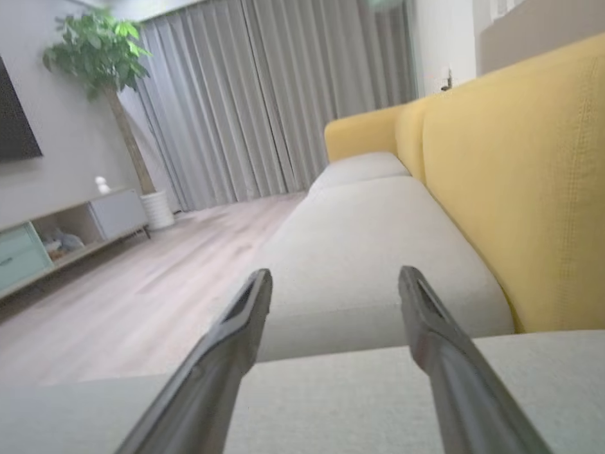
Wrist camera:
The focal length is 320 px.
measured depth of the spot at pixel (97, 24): 2.92 metres.
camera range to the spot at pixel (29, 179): 2.43 metres.
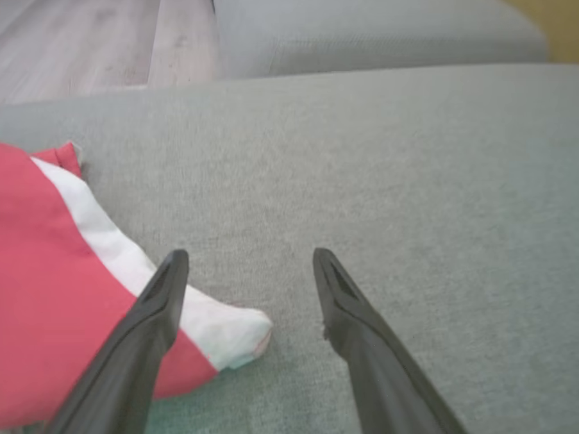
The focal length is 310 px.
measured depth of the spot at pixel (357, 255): 0.17 metres.
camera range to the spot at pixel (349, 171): 0.21 metres.
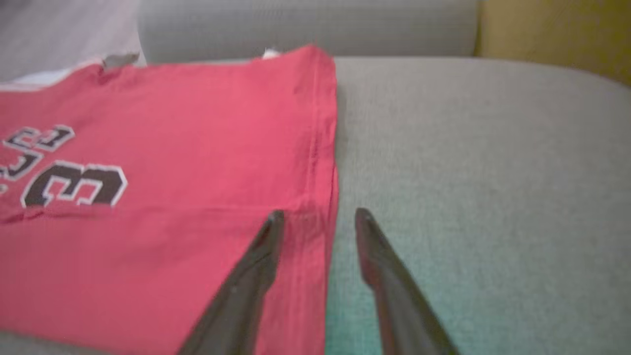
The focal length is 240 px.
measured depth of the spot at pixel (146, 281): 0.13 metres.
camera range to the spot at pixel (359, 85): 0.21 metres.
